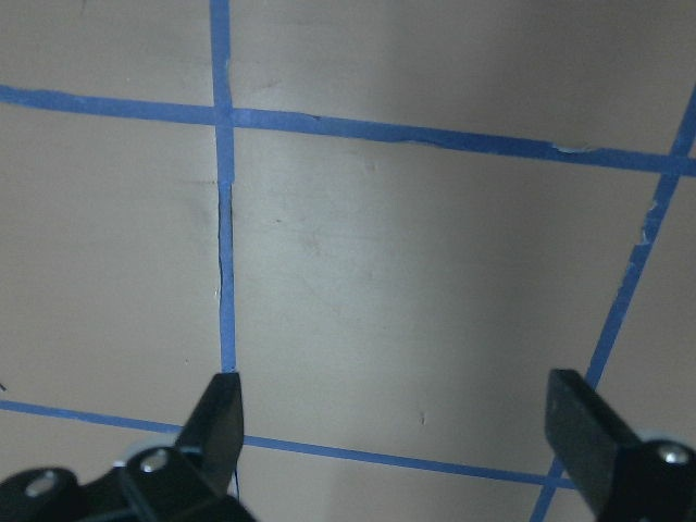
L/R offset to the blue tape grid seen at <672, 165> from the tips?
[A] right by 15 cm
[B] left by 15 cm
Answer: [A]
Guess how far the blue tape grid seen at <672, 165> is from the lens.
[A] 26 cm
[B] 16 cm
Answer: [A]
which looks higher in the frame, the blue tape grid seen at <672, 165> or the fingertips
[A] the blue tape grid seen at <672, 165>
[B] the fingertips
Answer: [A]
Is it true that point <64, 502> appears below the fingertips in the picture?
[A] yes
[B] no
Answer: [A]
